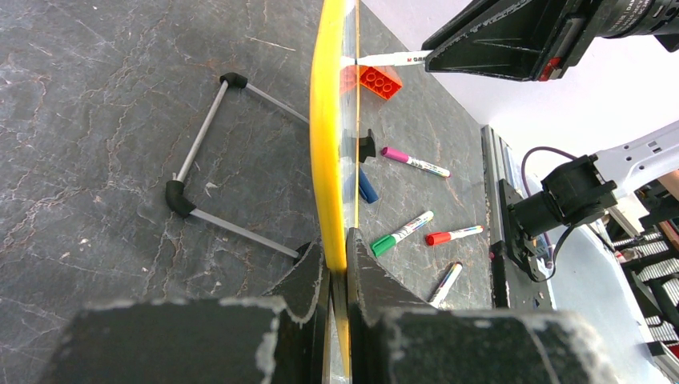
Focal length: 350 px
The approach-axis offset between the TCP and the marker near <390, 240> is 0.097 meters.
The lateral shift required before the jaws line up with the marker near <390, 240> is 0.046 meters right.
